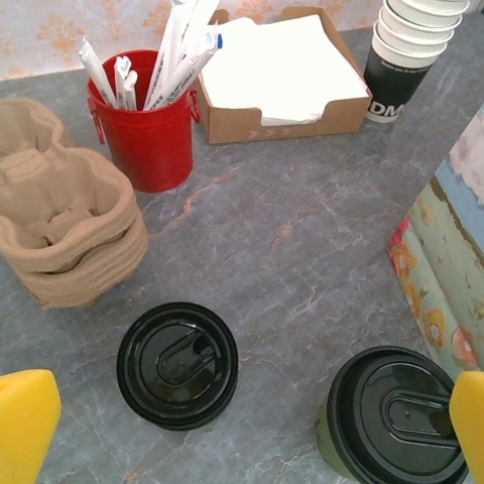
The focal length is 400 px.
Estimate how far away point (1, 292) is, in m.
0.373
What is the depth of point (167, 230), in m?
0.426
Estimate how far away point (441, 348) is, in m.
0.356
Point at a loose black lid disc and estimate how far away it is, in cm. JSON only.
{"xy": [176, 365], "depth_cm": 30.8}
